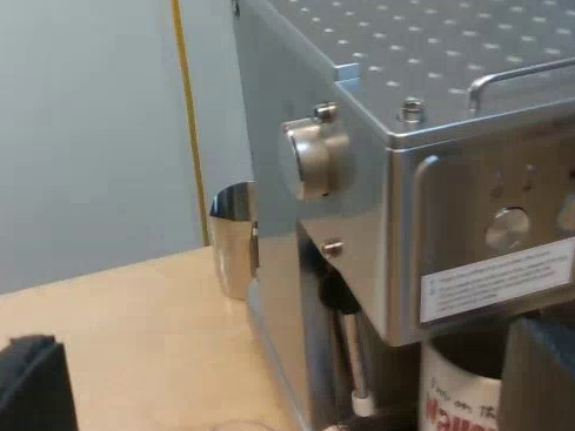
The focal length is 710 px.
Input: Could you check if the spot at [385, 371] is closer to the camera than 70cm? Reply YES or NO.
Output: YES
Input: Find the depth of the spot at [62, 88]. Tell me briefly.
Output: Close to 104.5cm.
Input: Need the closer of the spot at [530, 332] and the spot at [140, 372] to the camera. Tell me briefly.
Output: The spot at [530, 332].
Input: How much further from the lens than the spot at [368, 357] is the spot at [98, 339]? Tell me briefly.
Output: 19.0cm, approximately.
